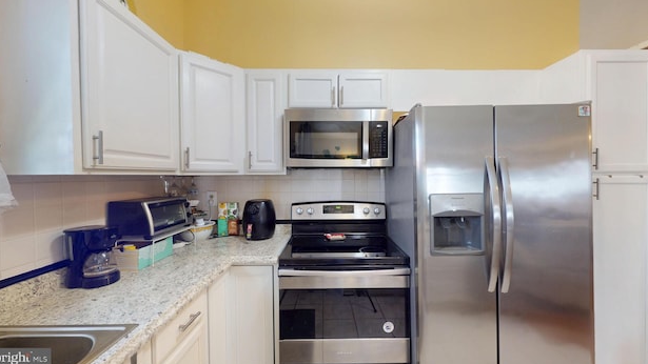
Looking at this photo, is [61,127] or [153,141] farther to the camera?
[153,141]

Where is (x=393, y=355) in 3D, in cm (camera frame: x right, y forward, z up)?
(39, 150, -97)

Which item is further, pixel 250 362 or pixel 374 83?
pixel 374 83

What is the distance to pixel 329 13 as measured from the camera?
2129 millimetres

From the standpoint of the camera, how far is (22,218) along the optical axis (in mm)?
1023

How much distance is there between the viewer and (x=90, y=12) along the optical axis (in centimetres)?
94

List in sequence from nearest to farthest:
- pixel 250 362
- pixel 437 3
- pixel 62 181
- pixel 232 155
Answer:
pixel 62 181
pixel 250 362
pixel 232 155
pixel 437 3

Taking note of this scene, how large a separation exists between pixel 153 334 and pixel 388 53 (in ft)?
7.41

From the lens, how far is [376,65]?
2.14 m

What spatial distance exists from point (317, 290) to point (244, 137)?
1106 mm

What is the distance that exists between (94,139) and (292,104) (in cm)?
114

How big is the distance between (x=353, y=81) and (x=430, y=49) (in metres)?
0.81

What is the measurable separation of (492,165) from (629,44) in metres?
1.82

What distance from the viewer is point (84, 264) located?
114 centimetres

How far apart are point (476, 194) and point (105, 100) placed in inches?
64.6

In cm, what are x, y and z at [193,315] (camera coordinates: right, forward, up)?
(-54, 113, -56)

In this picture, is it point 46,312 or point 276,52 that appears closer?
point 46,312

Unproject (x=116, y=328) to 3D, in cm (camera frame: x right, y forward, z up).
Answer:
(-62, 81, -44)

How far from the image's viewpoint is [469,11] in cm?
212

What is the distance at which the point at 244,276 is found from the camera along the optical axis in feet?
4.98

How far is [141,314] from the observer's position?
2.89ft

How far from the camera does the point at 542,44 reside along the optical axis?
2.10 metres

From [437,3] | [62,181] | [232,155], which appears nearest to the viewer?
[62,181]
